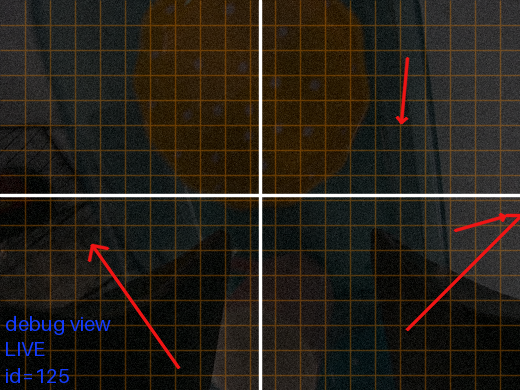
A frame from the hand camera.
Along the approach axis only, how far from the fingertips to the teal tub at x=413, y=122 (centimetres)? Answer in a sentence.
Projected onto the approach axis, the distance from the fingertips to the teal tub at x=413, y=122 comes to 13.7 centimetres.

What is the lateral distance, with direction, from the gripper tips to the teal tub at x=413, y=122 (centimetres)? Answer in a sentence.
I need to move sideways to line up with the teal tub at x=413, y=122, and the move is 8.8 centimetres to the right.

